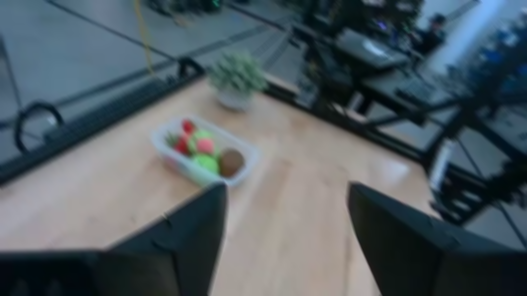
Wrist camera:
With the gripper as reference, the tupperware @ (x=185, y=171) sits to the left.
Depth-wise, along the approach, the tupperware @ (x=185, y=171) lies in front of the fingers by 12 inches.
